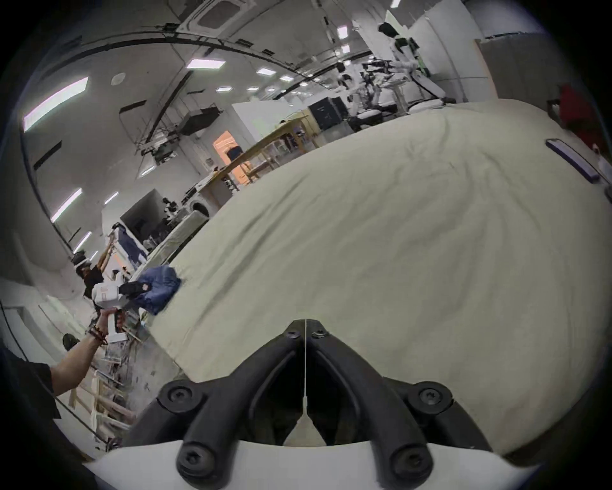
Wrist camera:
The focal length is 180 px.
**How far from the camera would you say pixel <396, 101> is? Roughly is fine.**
About 311 cm from the camera.

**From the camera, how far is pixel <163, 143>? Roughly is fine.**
Somewhere near 489 cm.

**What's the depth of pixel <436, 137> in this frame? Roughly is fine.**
That's 32 cm.

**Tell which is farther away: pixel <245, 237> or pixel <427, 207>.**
Pixel <245, 237> is further.

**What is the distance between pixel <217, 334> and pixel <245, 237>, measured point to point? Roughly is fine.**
The distance is about 26 cm.

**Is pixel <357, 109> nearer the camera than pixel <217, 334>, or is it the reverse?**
Looks like pixel <217, 334>.

